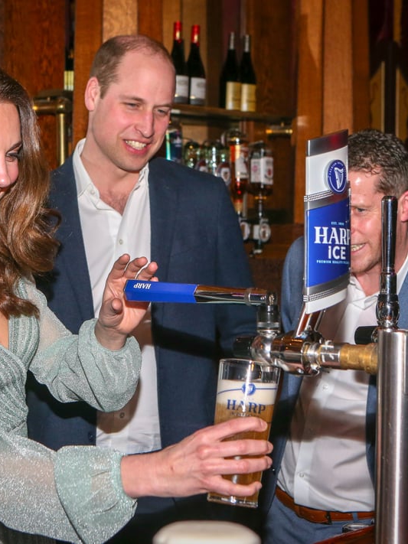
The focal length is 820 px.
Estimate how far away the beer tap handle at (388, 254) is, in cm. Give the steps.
Edges: (387, 195), (386, 328)
Real size ~ 18.1 cm
Size in pixels = sqrt((387 - 386)**2 + (328 - 195)**2) = 133 px
Depth = focal length * real size / size in pixels = 820 * 18.1 / 133 = 111.6 cm
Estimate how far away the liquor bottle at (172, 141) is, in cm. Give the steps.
Edges: (174, 120), (173, 161)
Real size ~ 17.2 cm
Size in pixels = sqrt((174 - 173)**2 + (161 - 120)**2) = 41 px
Depth = focal length * real size / size in pixels = 820 * 17.2 / 41 = 344.0 cm
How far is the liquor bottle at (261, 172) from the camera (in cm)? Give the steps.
Edges: (261, 141), (261, 196)
Real size ~ 23.6 cm
Size in pixels = 196 - 141 = 55 px
Depth = focal length * real size / size in pixels = 820 * 23.6 / 55 = 351.9 cm
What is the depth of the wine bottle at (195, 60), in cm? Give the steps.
Edges: (194, 24), (198, 105)
Real size ~ 36.3 cm
Size in pixels = sqrt((198 - 194)**2 + (105 - 24)**2) = 81 px
Depth = focal length * real size / size in pixels = 820 * 36.3 / 81 = 367.5 cm
